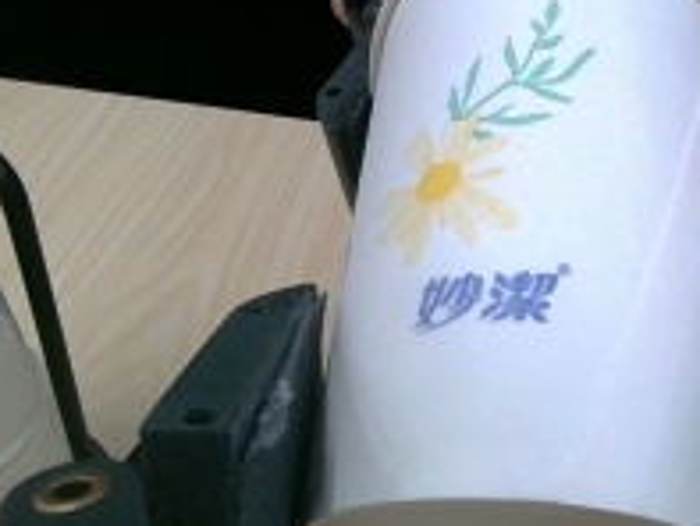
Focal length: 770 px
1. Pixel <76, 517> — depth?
Close to 0.07 m.
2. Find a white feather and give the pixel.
I'd need a view that shows the white feather, and this one doesn't.
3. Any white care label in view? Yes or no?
no
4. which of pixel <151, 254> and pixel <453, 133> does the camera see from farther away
Looks like pixel <151, 254>.
